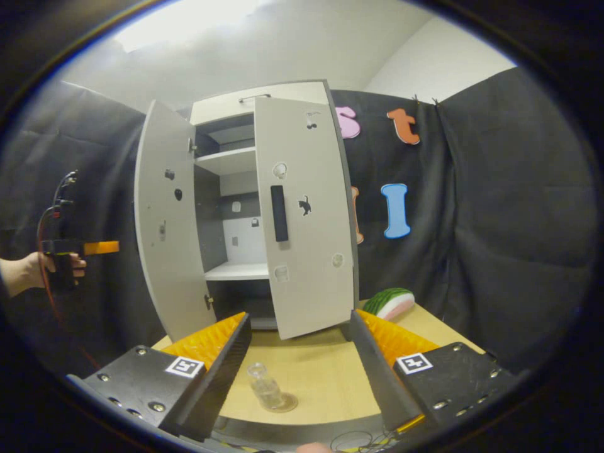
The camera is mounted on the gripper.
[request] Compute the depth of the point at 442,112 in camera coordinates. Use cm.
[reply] about 88.4cm
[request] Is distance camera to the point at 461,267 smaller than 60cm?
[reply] no
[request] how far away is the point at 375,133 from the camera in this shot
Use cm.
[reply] about 93.2cm
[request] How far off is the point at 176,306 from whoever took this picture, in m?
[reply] about 0.398m
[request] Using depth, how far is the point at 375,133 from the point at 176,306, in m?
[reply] about 1.201m
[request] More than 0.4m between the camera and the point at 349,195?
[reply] yes
